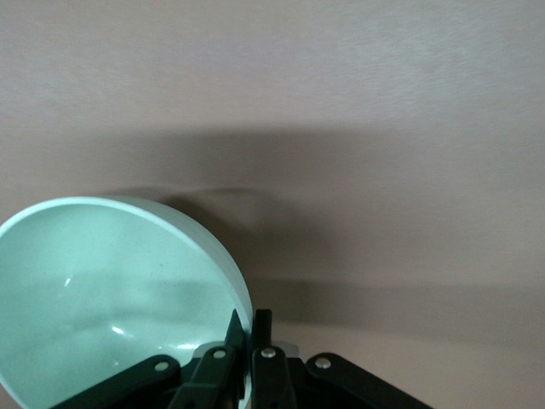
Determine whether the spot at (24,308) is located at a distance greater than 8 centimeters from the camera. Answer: yes
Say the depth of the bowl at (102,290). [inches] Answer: ~7.0 inches
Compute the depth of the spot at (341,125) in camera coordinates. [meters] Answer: ~0.159 meters
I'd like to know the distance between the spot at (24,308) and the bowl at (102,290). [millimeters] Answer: ~34 millimeters
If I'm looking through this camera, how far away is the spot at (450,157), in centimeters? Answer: ~15.5 centimeters
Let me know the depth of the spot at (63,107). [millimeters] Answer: ~178 millimeters
